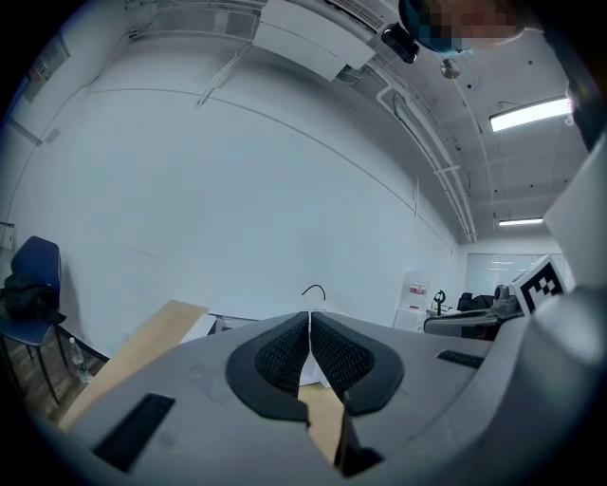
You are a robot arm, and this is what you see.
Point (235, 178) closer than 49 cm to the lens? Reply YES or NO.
NO

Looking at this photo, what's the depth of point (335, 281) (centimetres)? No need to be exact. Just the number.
101

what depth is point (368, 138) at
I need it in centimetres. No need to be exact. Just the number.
129

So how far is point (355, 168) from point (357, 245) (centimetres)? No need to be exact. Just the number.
68

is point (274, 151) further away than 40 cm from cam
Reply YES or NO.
YES

